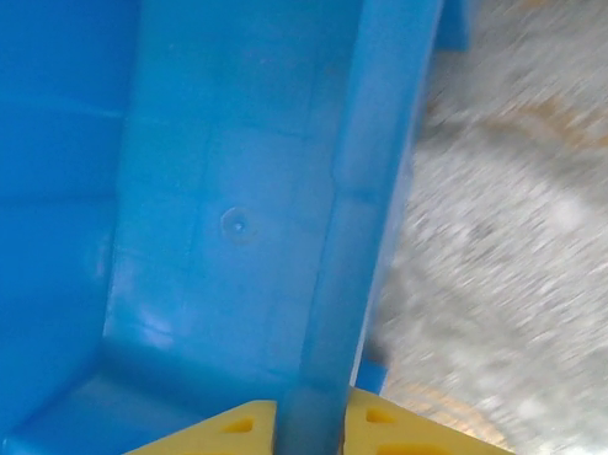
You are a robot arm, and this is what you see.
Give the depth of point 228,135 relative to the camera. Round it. ~20 centimeters
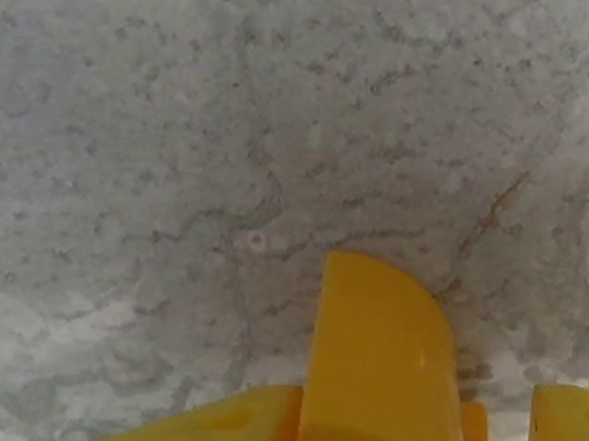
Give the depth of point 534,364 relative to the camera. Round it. ~10 centimeters
